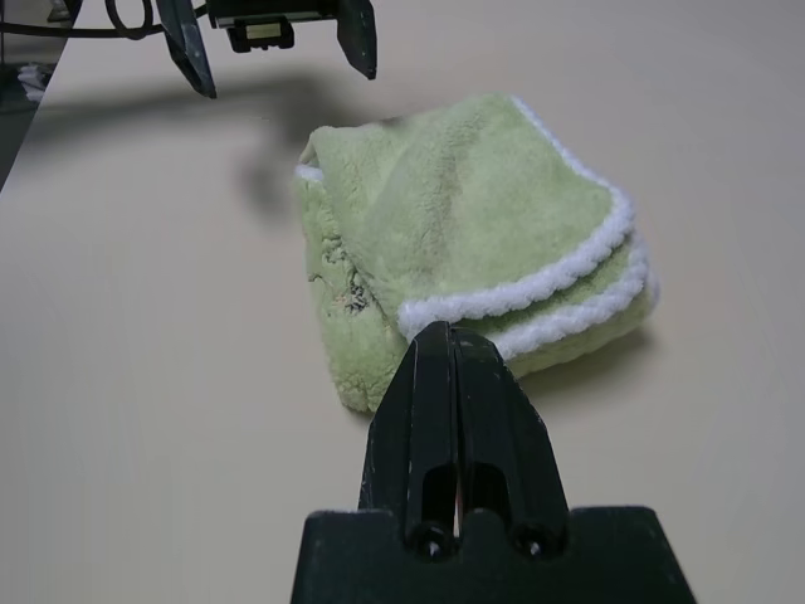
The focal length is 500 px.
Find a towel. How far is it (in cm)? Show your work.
Position in the image: (454, 214)
Opposite edges: (308, 277), (632, 204)
Apparent size = √((632 - 308)² + (277 - 204)²) = 332 px
Real size ≈ 13.9 cm
Depth = focal length × real size / apparent size = 500 × 13.9 / 332 = 20.9 cm
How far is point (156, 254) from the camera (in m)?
0.247
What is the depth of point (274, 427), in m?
0.186
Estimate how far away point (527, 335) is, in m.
0.180
